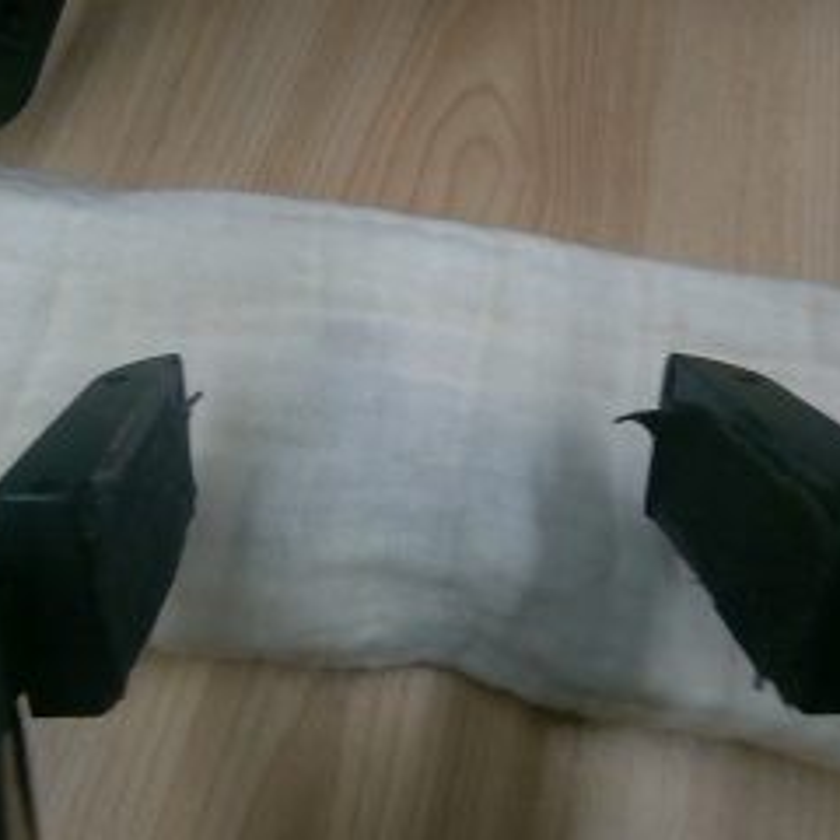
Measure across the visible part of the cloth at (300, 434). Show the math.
True size ≈ 7.4 cm
Endpoints: (260, 654), (343, 207)
Size in the image = √((343 − 260)² + (654 − 207)²) = 455 px
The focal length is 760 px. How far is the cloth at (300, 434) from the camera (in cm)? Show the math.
Depth = focal length × true size ÷ size in the image = 760 × 7.4 ÷ 455 = 12.4 cm
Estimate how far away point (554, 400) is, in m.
0.126
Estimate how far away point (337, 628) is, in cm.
11.2
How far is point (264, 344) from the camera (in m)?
0.117
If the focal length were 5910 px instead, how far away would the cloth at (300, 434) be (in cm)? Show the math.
Depth = focal length × true size ÷ size in the image = 5910 × 7.4 ÷ 455 = 96.1 cm
